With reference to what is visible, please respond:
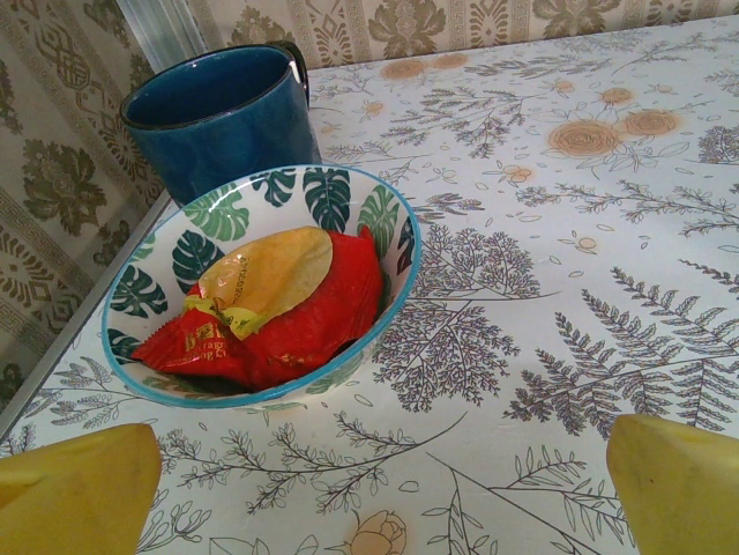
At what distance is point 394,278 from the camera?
17.1 centimetres

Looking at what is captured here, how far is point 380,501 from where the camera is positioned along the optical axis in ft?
0.514

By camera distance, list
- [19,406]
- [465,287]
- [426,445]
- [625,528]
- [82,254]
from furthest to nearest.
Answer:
[82,254], [19,406], [465,287], [426,445], [625,528]

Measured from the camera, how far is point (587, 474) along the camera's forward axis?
150mm

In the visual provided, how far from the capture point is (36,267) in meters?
0.305

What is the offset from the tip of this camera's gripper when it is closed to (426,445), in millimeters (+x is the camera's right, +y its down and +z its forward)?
(18, 28, 73)

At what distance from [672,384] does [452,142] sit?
0.196 m

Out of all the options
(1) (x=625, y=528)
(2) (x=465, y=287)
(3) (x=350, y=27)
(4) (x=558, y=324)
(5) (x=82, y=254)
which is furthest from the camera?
(3) (x=350, y=27)

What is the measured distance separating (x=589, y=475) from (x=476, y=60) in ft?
1.107

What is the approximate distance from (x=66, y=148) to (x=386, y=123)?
23.8 centimetres

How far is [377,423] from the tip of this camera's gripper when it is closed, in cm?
8.6

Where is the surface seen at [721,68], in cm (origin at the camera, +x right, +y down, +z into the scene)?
(23.3, -14.0, 29.8)

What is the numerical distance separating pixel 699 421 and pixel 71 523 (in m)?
0.182

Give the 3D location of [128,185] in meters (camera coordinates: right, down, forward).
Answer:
(-0.211, -0.080, 0.386)

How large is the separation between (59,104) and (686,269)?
40.9 cm

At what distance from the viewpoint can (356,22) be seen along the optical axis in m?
0.404

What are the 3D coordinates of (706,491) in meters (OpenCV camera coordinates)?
(0.050, 0.032, 0.067)

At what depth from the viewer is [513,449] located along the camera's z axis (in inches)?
6.30

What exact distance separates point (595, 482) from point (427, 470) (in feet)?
0.182

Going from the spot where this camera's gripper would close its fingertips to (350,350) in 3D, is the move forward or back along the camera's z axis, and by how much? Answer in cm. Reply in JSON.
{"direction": "forward", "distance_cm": 4.0}

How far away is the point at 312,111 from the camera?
1.214 ft

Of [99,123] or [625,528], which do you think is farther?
[99,123]

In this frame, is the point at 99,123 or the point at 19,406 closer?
the point at 19,406

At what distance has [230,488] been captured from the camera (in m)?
0.170

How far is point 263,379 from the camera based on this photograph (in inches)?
6.11

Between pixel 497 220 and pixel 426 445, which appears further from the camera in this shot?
pixel 497 220

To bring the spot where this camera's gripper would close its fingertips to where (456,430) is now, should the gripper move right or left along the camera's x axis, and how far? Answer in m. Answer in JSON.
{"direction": "right", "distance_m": 0.029}
